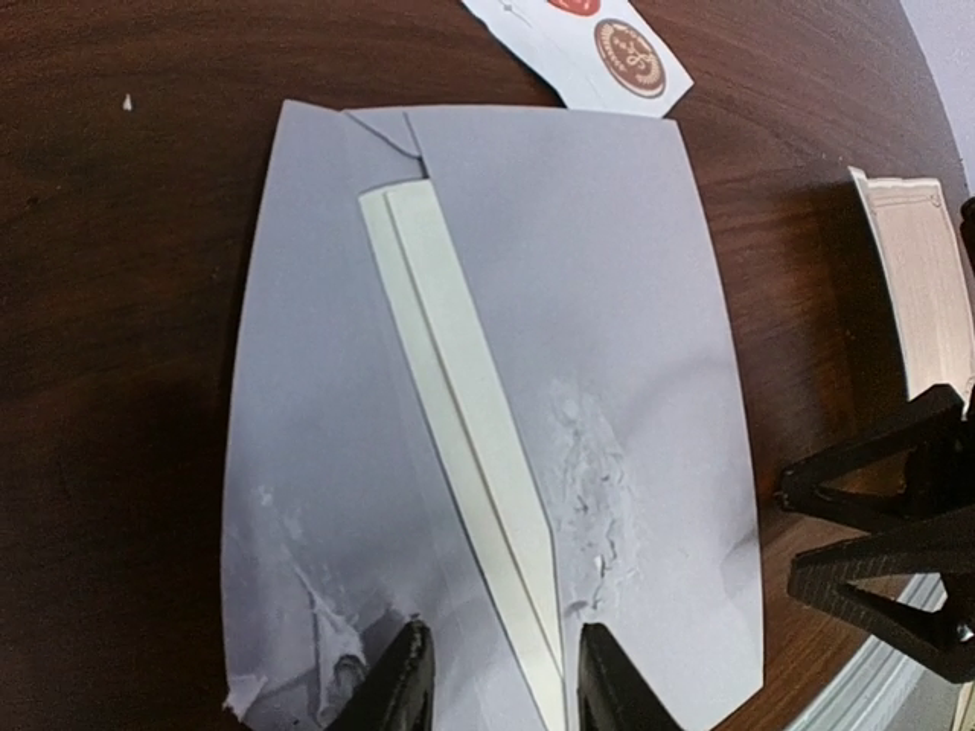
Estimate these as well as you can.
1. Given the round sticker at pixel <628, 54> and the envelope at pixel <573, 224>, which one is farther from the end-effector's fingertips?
The round sticker.
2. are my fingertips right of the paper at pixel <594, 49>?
No.
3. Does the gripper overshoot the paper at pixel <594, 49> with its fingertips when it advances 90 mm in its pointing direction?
No.
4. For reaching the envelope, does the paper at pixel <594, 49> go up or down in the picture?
Down.
